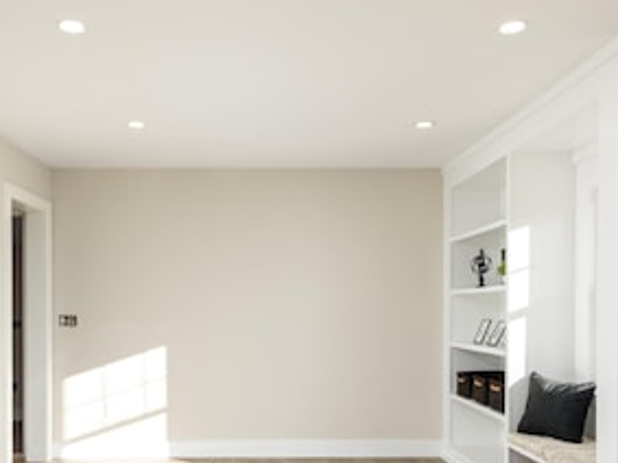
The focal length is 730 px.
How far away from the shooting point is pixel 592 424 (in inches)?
179

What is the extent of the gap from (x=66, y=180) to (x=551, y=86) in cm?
397

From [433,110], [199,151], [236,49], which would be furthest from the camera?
[199,151]

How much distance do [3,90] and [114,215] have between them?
2273 millimetres

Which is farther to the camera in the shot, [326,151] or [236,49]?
[326,151]

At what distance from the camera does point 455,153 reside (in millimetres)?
5924

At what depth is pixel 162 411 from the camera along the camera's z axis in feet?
19.8

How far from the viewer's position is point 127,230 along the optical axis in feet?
20.3

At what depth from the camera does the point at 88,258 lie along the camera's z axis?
6130 millimetres

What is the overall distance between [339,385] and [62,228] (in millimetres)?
2734

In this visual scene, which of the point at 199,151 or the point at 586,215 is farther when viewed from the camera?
the point at 199,151

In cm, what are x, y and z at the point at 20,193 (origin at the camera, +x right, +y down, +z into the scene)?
(-213, -27, 531)

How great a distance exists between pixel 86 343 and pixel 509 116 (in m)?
3.80

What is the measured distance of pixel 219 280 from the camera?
6200 mm

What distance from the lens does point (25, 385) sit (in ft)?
19.1

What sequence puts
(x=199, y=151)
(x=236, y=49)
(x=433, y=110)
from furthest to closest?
(x=199, y=151), (x=433, y=110), (x=236, y=49)

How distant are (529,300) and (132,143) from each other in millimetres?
2986

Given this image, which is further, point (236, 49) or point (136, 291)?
point (136, 291)

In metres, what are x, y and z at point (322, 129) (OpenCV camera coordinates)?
(0.08, -0.67, 5.05)

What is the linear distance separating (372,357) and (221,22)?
377 cm

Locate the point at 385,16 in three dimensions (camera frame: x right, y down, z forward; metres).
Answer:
(0.31, -0.87, 3.14)

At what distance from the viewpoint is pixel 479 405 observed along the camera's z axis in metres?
5.46

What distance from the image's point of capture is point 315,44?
11.3 ft
